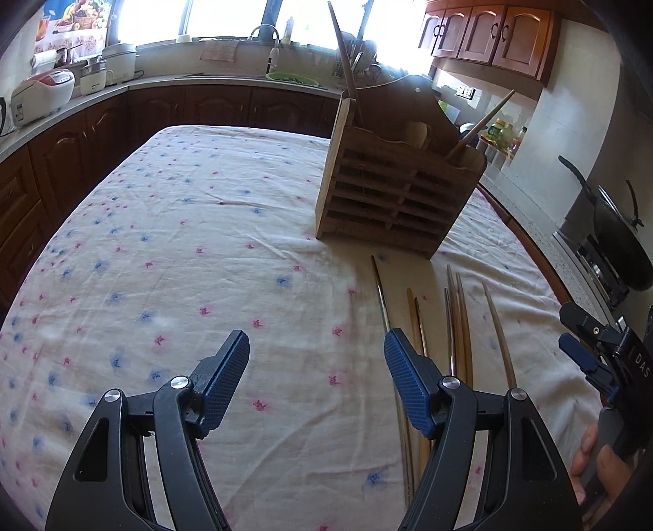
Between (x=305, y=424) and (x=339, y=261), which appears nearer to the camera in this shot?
(x=305, y=424)

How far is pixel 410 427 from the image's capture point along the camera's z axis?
13.7 cm

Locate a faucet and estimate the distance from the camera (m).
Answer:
(274, 54), 1.115 m

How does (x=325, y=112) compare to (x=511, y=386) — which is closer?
(x=511, y=386)

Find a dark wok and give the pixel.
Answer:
(620, 241)

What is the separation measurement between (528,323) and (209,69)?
193.8 centimetres

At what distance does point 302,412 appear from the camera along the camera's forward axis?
134mm

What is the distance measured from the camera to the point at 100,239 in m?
0.181

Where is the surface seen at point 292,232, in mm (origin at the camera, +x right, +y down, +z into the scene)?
(-21, -36, 251)

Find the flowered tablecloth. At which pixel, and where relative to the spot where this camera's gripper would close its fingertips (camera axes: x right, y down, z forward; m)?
(195,229), offset (-0.114, -0.072, 0.091)

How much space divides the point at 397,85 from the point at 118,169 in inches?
15.35

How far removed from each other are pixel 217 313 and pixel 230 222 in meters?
0.106

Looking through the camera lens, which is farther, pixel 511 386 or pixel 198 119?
pixel 198 119

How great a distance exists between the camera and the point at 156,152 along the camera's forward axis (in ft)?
1.072

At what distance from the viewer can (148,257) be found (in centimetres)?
18.4

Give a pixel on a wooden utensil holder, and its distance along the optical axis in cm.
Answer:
[396, 192], 21.7 cm

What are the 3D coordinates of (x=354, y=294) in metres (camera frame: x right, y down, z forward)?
(0.034, 0.022, 0.211)

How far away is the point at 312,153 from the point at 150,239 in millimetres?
316

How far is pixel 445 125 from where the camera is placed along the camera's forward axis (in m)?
0.216

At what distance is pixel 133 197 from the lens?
0.235 meters

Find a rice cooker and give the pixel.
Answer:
[41, 96]

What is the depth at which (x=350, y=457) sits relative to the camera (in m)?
0.118
